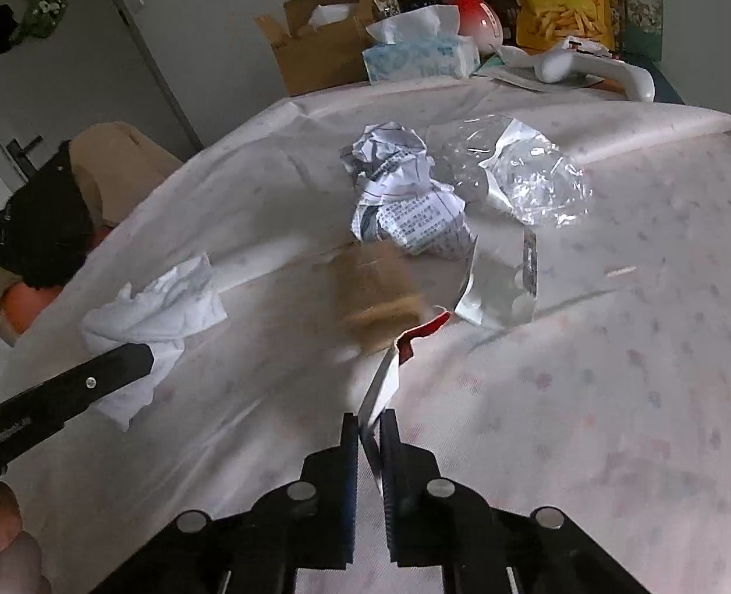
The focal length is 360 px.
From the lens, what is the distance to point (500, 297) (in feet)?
0.529

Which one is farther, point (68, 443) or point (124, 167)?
point (124, 167)

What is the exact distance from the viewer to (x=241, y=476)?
0.141 m

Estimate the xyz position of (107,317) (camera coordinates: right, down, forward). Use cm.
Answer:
(-12.2, 0.7, 13.8)

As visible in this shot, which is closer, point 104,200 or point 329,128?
point 329,128

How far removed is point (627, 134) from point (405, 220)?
0.713ft

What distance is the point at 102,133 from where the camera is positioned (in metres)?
0.482

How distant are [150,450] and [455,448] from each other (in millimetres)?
163

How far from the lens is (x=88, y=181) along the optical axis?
49.7 centimetres

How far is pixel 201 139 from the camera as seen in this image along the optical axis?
1570 millimetres

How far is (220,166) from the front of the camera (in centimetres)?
39.8

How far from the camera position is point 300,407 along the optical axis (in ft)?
0.515

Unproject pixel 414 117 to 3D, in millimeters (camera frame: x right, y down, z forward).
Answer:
(49, -184, 330)

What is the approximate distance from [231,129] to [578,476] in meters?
1.720

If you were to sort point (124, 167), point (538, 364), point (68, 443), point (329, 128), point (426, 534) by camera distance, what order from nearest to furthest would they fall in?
point (426, 534), point (538, 364), point (68, 443), point (329, 128), point (124, 167)

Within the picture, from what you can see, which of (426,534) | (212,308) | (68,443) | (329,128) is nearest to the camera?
(426,534)

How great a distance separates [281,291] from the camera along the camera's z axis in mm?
212

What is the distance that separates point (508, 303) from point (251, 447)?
13.7cm

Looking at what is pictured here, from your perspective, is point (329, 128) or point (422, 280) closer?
point (422, 280)

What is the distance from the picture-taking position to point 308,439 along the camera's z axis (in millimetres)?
145

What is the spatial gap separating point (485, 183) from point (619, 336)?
10.4 cm

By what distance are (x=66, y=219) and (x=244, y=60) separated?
0.974 meters

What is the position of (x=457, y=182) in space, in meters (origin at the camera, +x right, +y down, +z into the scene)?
(0.050, -0.063, 0.186)
